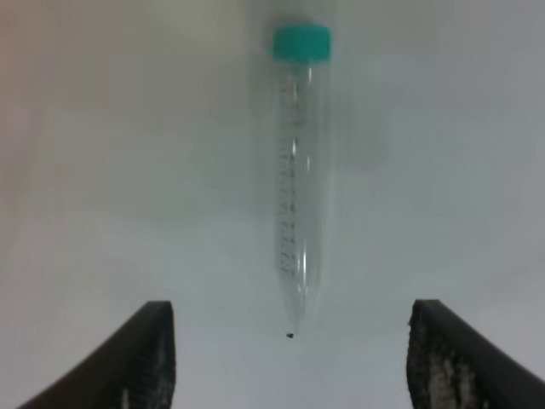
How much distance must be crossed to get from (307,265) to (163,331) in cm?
12.1

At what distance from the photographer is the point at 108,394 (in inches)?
3.17

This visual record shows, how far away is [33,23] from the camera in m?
0.221

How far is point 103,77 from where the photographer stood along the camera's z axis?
0.222 m

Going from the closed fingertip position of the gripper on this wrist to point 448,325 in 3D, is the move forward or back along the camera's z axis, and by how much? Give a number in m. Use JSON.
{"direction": "back", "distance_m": 0.018}

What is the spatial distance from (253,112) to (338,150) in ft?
0.131

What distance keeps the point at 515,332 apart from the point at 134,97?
191 mm

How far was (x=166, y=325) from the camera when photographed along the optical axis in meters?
0.112

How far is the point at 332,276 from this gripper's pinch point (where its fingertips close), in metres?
0.107

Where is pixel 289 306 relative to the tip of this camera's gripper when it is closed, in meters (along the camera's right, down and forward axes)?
(0.004, 0.014, 0.106)

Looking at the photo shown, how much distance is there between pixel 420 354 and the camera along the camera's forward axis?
0.110 m

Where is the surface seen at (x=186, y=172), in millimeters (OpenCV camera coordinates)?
(-38, -14, 223)

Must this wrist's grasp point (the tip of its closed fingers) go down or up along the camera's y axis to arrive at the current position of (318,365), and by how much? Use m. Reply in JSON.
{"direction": "down", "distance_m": 0.040}

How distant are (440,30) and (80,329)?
20.0cm

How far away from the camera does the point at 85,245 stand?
0.741ft

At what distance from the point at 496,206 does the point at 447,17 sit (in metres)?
0.082

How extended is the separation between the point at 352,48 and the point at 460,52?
45 mm

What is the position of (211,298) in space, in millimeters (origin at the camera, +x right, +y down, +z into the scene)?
(-27, 41, 226)

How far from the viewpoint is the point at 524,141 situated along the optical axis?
220 mm

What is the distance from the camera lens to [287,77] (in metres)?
0.220

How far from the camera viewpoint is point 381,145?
0.725ft

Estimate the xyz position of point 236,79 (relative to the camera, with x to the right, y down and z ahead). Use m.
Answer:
(-0.016, -0.053, 0.221)
